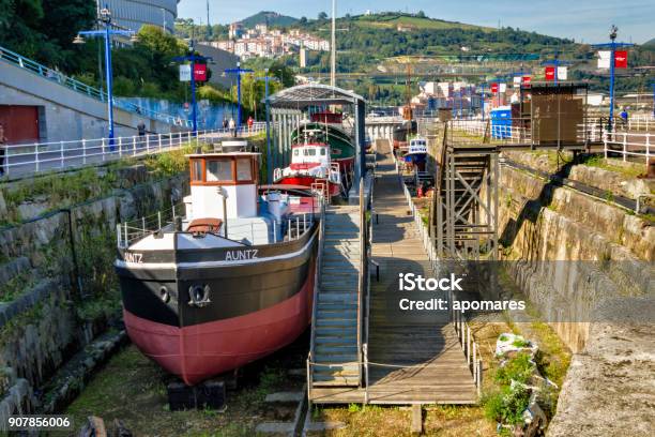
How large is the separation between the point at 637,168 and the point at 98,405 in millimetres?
13946

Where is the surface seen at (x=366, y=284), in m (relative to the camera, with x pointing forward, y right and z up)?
(17.83, 1.03, -1.73)

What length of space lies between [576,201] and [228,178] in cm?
925

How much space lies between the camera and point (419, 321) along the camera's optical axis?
17422 mm

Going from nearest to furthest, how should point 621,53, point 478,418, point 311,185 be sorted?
point 478,418 < point 311,185 < point 621,53

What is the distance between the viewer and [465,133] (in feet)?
188

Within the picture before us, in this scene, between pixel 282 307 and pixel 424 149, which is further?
pixel 424 149

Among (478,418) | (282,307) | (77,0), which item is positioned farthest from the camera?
(77,0)

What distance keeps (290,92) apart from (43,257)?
18707mm

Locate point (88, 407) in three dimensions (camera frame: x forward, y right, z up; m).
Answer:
(13.91, -4.92, -3.88)

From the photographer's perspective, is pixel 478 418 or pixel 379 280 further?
pixel 379 280

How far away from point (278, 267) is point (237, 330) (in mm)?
1763

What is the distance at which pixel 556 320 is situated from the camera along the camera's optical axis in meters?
16.0

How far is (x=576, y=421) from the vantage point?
557 centimetres

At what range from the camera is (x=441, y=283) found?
20.1 metres

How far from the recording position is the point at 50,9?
45.4 meters

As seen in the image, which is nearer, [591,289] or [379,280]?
[591,289]

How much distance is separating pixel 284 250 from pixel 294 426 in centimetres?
415

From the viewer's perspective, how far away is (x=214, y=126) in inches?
2443

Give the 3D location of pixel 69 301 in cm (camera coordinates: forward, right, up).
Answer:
(1644, -627, -201)

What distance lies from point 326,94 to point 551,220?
1636cm

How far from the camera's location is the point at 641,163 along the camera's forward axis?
17.5m

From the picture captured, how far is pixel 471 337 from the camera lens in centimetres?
1527
